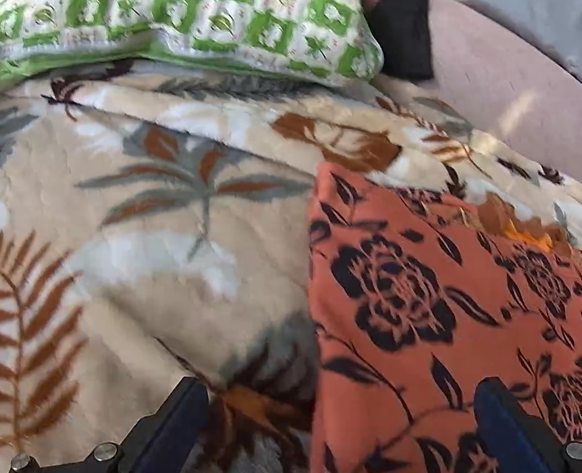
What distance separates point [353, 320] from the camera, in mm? 164 mm
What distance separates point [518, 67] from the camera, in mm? 404 mm
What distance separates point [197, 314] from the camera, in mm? 171 mm
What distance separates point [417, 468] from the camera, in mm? 110 mm
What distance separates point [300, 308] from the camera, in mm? 190 mm
